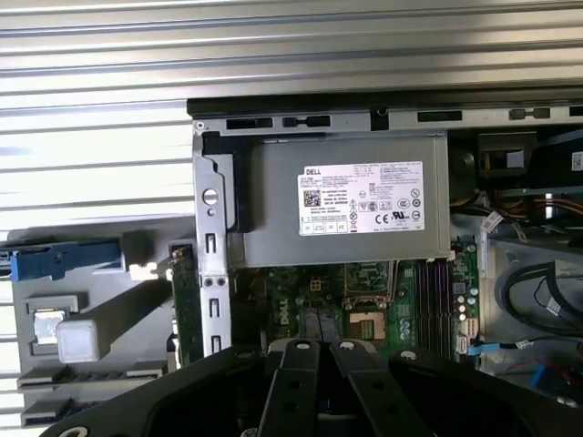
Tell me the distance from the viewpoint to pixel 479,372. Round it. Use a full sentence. The distance between the lens and pixel 479,372 is 10 cm.
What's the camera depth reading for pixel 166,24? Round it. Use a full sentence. Measured from the camera, pixel 166,24 is 37 cm away.
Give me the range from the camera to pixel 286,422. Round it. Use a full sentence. The distance between the lens and pixel 286,422 is 7 cm.
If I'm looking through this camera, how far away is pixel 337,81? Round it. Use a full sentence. Along the camera's viewing axis, pixel 337,81 is 37 cm out.
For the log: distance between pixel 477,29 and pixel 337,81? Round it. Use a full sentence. The actual distance between pixel 477,29 and pixel 337,81 is close to 15 cm.
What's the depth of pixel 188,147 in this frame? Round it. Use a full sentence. From the lens, pixel 188,147 is about 37 cm away.
